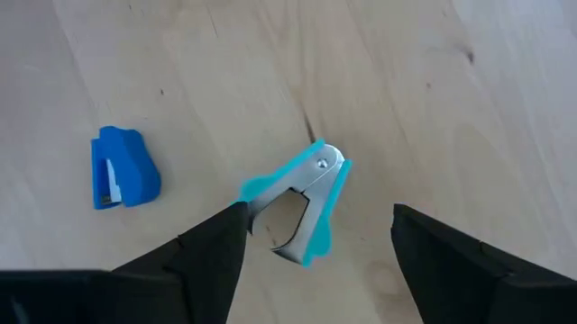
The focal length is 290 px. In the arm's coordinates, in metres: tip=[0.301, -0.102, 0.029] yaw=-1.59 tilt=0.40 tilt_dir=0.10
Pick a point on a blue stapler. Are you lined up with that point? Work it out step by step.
Blue stapler: pixel (124, 172)
Going straight down, the gripper lands at: (316, 209)
Error right in the image ≈ -0.089 m
Error up in the image ≈ 0.016 m
Image right, in the arm's axes = (cos(yaw), sin(yaw)) = (cos(-1.59), sin(-1.59)) = (-0.019, -1.000)
Image up, in the arm's axes = (-sin(yaw), cos(yaw)) = (1.000, -0.019)
Move = error right * image right + error up * image up = -0.089 * (-0.019, -1.000) + 0.016 * (1.000, -0.019) = (0.018, 0.089) m
Target = tip + move = (0.301, -0.102) + (0.018, 0.089) = (0.319, -0.013) m
Length of the move = sqrt(0.018^2 + 0.089^2) = 0.091 m
Lined up (within 0.02 m)? 0.091 >= 0.02, so no
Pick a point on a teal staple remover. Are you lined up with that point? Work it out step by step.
Teal staple remover: pixel (311, 175)
Going straight down, the gripper lands at: (316, 209)
Error right in the image ≈ -0.002 m
Error up in the image ≈ 0.015 m
Image right, in the arm's axes = (cos(yaw), sin(yaw)) = (cos(-1.59), sin(-1.59)) = (-0.019, -1.000)
Image up, in the arm's axes = (-sin(yaw), cos(yaw)) = (1.000, -0.019)
Move = error right * image right + error up * image up = -0.002 * (-0.019, -1.000) + 0.015 * (1.000, -0.019) = (0.015, 0.002) m
Target = tip + move = (0.301, -0.102) + (0.015, 0.002) = (0.316, -0.100) m
Length of the move = sqrt(0.015^2 + 0.002^2) = 0.015 m
Lined up (within 0.02 m)? 0.015 < 0.02, so yes
